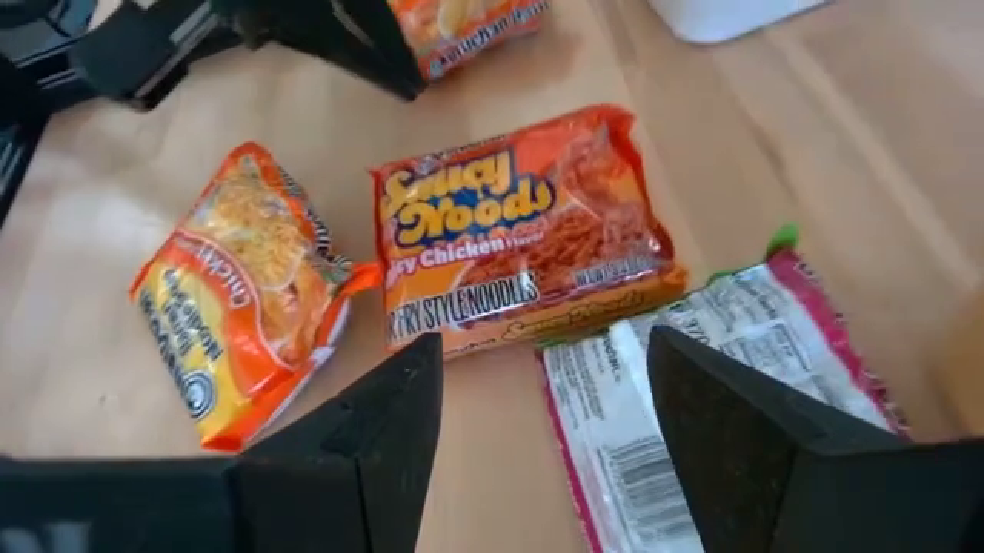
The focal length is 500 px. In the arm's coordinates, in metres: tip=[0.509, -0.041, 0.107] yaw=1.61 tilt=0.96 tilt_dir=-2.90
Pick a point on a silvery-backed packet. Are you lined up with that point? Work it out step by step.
Silvery-backed packet: at (605, 415)
Spot straight below the gripper: (581, 448)
Offset right in the picture ≈ 0.009 m
Offset up in the picture ≈ 0.011 m
Picture right, in the arm's axes = (cos(yaw), sin(yaw)) = (cos(1.61), sin(1.61)) = (-0.039, 0.999)
Picture up, in the arm's axes = (-sin(yaw), cos(yaw)) = (-0.999, -0.039)
Move = offset right * picture right + offset up * picture up = 0.009 * (-0.039, 0.999) + 0.011 * (-0.999, -0.039) = (-0.011, 0.009) m
Goal = tip + move = (0.509, -0.041) + (-0.011, 0.009) = (0.498, -0.032) m
Length of the move = sqrt((-0.011)^2 + 0.009^2) = 0.014 m
Lined up (within 0.02 m)? 0.014 < 0.02, so yes
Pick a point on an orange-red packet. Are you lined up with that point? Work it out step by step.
Orange-red packet: at (523, 223)
Spot straight below the gripper: (581, 448)
Offset right in the picture ≈ -0.014 m
Offset up in the picture ≈ 0.094 m
Picture right, in the arm's axes = (cos(yaw), sin(yaw)) = (cos(1.61), sin(1.61)) = (-0.039, 0.999)
Picture up, in the arm's axes = (-sin(yaw), cos(yaw)) = (-0.999, -0.039)
Move = offset right * picture right + offset up * picture up = -0.014 * (-0.039, 0.999) + 0.094 * (-0.999, -0.039) = (-0.093, -0.018) m
Goal = tip + move = (0.509, -0.041) + (-0.093, -0.018) = (0.416, -0.059) m
Length of the move = sqrt((-0.093)^2 + (-0.018)^2) = 0.095 m
Lined up (within 0.02 m)? 0.095 >= 0.02, so no
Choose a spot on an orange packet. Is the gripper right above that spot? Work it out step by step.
Orange packet: at (245, 307)
Spot straight below the gripper: (581, 448)
Offset right in the picture ≈ -0.150 m
Offset up in the picture ≈ 0.071 m
Picture right, in the arm's axes = (cos(yaw), sin(yaw)) = (cos(1.61), sin(1.61)) = (-0.039, 0.999)
Picture up, in the arm's axes = (-sin(yaw), cos(yaw)) = (-0.999, -0.039)
Move = offset right * picture right + offset up * picture up = -0.150 * (-0.039, 0.999) + 0.071 * (-0.999, -0.039) = (-0.065, -0.153) m
Goal = tip + move = (0.509, -0.041) + (-0.065, -0.153) = (0.444, -0.194) m
Length of the move = sqrt((-0.065)^2 + (-0.153)^2) = 0.166 m
Lined up (within 0.02 m)? 0.166 >= 0.02, so no
